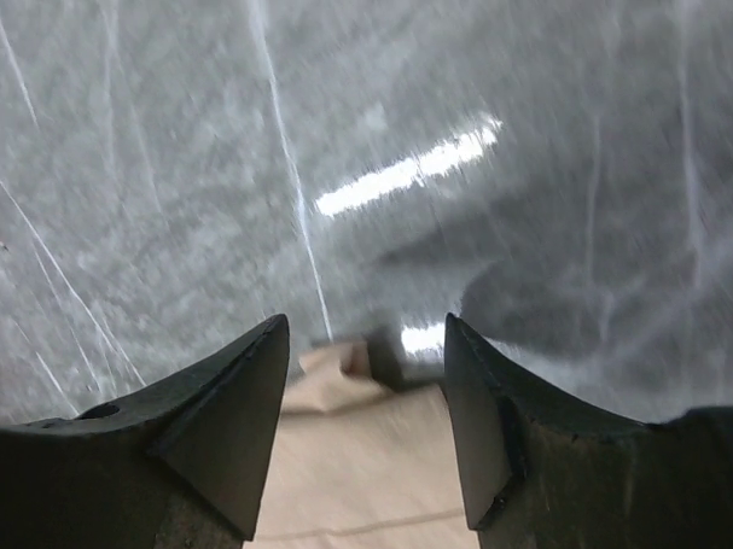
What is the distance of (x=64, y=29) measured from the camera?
0.194 meters

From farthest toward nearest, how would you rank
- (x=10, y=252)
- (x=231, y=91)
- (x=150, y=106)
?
(x=10, y=252)
(x=150, y=106)
(x=231, y=91)

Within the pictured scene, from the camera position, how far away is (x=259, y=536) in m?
0.238

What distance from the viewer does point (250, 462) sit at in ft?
0.352

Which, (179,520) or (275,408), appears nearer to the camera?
(179,520)

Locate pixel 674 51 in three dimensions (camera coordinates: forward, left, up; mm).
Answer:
(99, -67, 49)

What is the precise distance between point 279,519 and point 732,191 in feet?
0.714

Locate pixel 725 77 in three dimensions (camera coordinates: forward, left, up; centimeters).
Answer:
(9.7, -7.6, 4.2)

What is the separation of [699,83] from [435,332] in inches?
3.88

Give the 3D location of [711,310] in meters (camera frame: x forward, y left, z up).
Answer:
(0.115, -0.086, -0.009)

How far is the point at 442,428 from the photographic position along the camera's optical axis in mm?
151

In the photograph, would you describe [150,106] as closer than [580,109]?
No

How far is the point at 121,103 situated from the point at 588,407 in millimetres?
201

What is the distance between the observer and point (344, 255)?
165mm

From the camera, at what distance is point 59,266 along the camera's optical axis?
26.9 cm

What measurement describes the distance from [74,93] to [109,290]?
99 millimetres

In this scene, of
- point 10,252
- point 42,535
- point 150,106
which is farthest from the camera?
point 10,252

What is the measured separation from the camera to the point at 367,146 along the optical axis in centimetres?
14.5

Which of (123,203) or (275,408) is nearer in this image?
(275,408)

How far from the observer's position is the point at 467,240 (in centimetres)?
14.0

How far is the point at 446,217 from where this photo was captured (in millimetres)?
141

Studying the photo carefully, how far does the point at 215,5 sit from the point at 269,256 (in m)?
0.087

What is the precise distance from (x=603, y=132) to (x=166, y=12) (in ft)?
0.489
